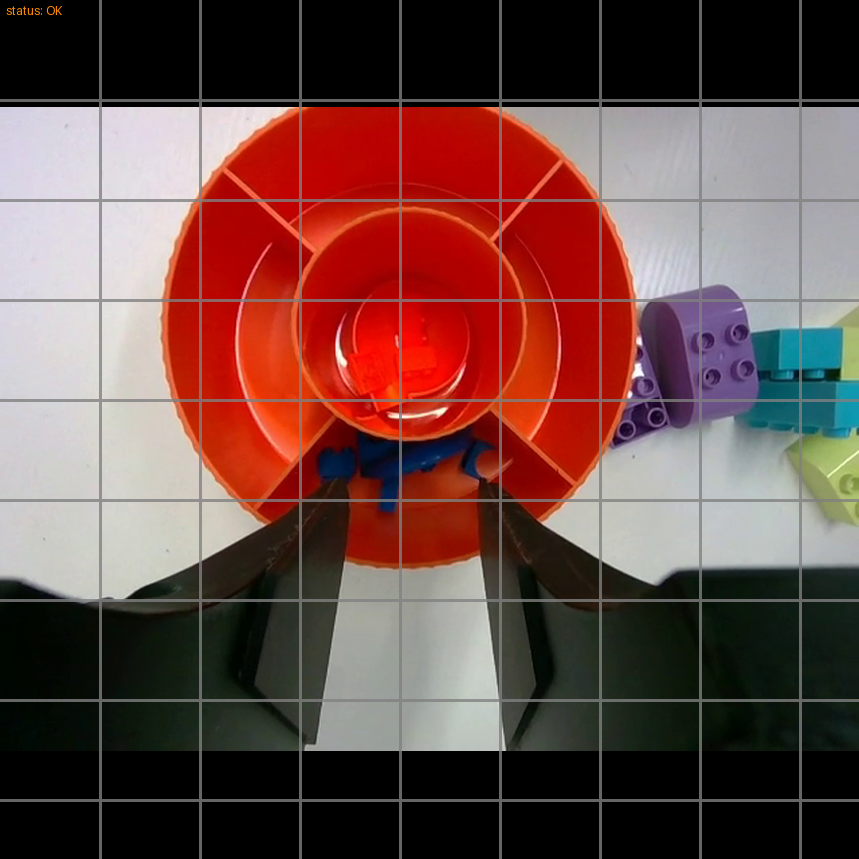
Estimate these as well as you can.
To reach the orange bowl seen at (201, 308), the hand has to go left.
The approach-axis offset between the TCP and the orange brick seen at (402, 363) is 2.8 in.
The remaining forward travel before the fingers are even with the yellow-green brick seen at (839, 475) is 2.7 in.
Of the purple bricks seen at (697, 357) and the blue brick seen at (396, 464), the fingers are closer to the blue brick.
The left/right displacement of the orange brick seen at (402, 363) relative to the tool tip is 0.2 in left.
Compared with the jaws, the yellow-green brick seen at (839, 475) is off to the right.
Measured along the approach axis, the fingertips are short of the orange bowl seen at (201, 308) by 2.4 in.
